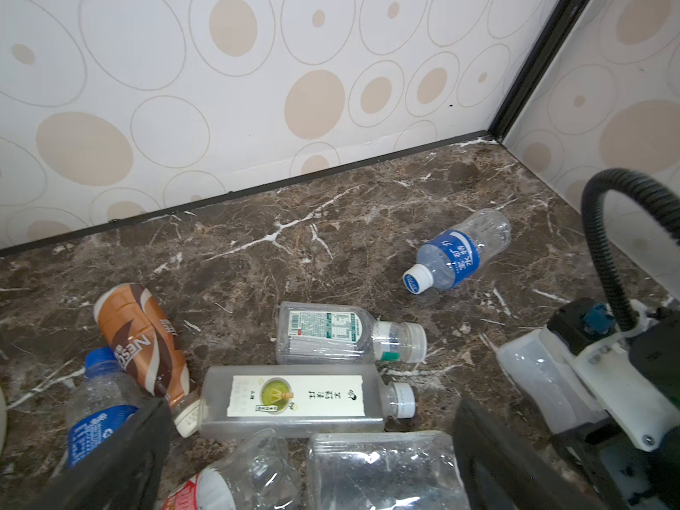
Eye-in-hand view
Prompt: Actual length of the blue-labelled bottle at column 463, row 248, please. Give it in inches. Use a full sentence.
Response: The overall length of the blue-labelled bottle at column 463, row 248 works out to 6.5 inches.

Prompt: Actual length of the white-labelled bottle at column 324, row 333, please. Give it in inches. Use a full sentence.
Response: The overall length of the white-labelled bottle at column 324, row 333 works out to 6.3 inches.

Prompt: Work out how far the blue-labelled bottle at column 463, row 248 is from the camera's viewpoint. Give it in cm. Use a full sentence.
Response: From the lens, the blue-labelled bottle at column 463, row 248 is about 35.3 centimetres away.

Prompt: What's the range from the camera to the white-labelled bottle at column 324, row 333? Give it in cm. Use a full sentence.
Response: From the viewpoint of this photo, the white-labelled bottle at column 324, row 333 is 29.4 centimetres away.

